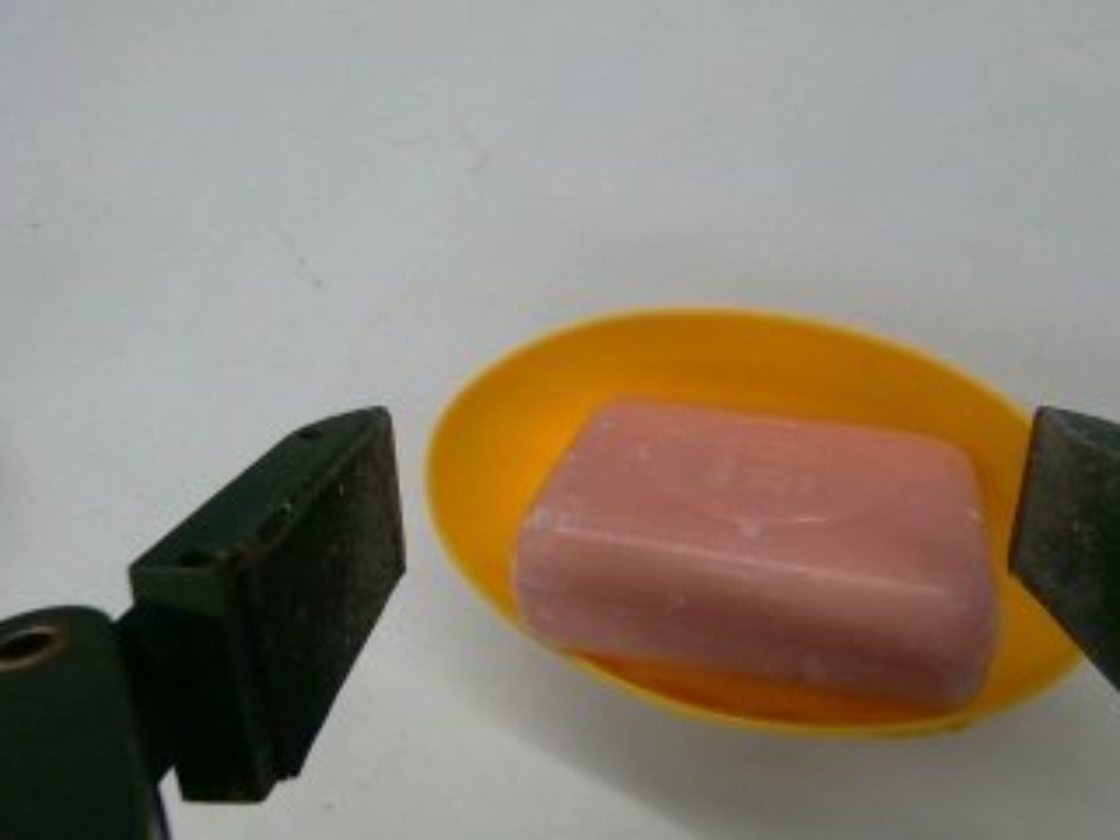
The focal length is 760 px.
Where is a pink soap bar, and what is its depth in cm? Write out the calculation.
Pixel: (750, 544)
Edges: (533, 507), (992, 583)
Size in pixels = sqrt((992 - 533)**2 + (583 - 507)**2) = 465 px
True size ~ 7.2 cm
Distance = focal length * true size / size in pixels = 760 * 7.2 / 465 = 11.8 cm
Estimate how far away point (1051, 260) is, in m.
0.202
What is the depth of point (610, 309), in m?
0.231
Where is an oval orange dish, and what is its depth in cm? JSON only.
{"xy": [733, 358], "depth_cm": 15.9}
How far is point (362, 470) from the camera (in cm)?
8.5
